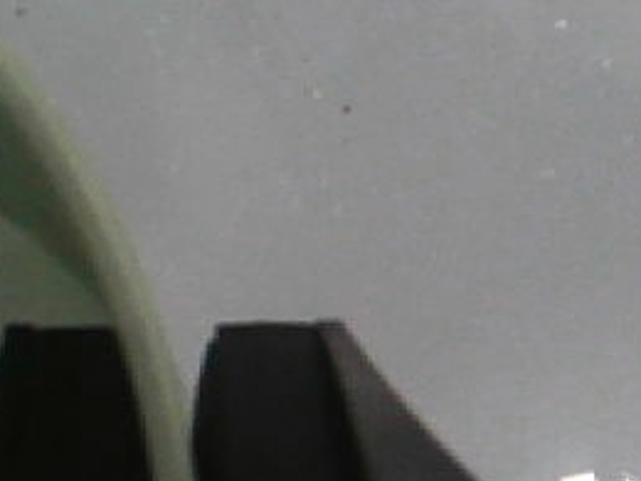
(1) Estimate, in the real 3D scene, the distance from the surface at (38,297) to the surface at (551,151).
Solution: 2.6 inches
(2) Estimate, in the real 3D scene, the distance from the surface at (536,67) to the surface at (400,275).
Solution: 1.2 inches
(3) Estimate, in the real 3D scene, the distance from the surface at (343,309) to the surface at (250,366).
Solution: 2.0 inches
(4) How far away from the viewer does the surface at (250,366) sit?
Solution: 4.2 inches
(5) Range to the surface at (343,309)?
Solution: 6.2 inches
